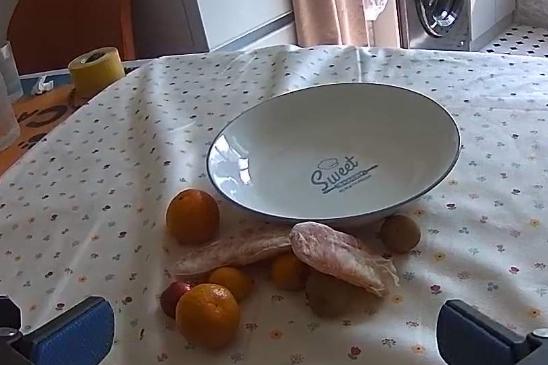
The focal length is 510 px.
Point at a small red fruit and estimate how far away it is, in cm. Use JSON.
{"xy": [173, 294], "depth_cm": 32.2}
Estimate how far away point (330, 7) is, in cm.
140.8
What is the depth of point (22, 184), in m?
0.526
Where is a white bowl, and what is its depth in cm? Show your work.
Pixel: (346, 153)
Opposite edges: (208, 154), (458, 154)
Span in pixels = 458 - 208 = 250 px
Actual span ≈ 20.7 cm
Distance from the camera = focal length × actual span / span in pixels = 510 × 20.7 / 250 = 42.2 cm
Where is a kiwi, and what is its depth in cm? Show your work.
Pixel: (327, 294)
Opposite edges: (305, 287), (347, 306)
Span in pixels = √((347 - 305)² + (306 - 287)²) = 46 px
Actual span ≈ 2.9 cm
Distance from the camera = focal length × actual span / span in pixels = 510 × 2.9 / 46 = 32.2 cm
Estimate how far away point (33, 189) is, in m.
0.511
